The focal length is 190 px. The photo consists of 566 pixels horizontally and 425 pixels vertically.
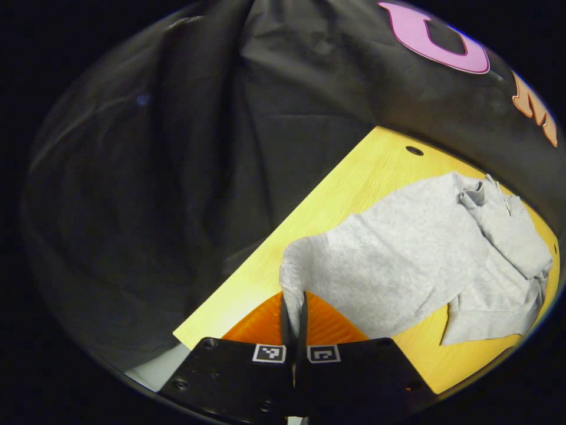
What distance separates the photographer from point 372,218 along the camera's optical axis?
226 mm

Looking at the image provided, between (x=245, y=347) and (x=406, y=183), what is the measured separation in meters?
0.365

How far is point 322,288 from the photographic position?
16.6 cm

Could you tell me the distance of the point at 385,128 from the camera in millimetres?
498

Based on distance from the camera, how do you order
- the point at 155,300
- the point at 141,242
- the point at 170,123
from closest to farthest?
the point at 170,123 < the point at 141,242 < the point at 155,300

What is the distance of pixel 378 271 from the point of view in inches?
6.75

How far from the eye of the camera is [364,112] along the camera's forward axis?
466 mm

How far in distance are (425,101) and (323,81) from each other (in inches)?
12.08

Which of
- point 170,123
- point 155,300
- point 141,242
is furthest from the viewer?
point 155,300

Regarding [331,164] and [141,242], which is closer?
[141,242]

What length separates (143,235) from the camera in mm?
371

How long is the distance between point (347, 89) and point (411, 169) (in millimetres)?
329

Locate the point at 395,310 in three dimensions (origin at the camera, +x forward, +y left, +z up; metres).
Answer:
(0.137, -0.109, -0.111)

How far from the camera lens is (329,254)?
19.3cm

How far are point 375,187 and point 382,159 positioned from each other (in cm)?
12.4

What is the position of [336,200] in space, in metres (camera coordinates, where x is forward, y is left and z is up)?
(0.268, -0.079, 0.020)

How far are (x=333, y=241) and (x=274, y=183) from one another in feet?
1.821

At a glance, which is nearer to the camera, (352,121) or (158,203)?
(158,203)

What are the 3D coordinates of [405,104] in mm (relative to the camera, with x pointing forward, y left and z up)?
(378, -350, 362)

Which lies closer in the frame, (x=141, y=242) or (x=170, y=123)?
(x=170, y=123)

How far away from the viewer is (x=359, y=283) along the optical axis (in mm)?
167

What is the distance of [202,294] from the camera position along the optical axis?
68.9 cm

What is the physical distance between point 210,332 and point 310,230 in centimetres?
17.5
